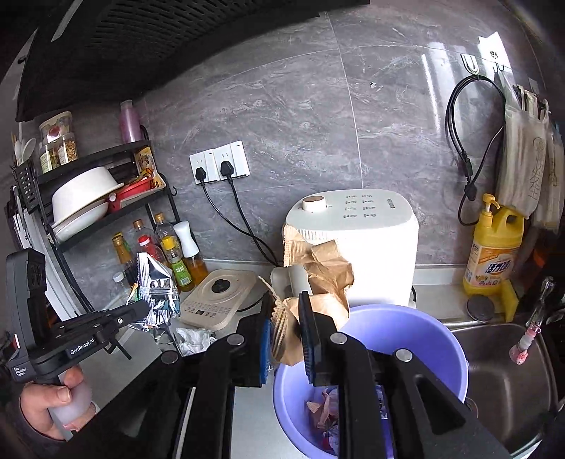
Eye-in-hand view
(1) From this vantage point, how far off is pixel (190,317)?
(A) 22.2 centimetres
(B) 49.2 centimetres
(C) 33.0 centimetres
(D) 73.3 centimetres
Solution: B
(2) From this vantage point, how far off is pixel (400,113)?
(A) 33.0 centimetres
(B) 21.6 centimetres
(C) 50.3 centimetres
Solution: A
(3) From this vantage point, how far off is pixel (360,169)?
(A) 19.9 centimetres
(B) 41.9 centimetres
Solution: B
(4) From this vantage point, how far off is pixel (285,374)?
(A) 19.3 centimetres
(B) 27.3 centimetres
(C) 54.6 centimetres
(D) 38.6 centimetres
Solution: A
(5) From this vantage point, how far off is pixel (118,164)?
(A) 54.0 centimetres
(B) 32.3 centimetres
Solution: A
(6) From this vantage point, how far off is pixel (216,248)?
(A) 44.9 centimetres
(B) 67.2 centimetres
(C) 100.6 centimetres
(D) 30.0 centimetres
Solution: B
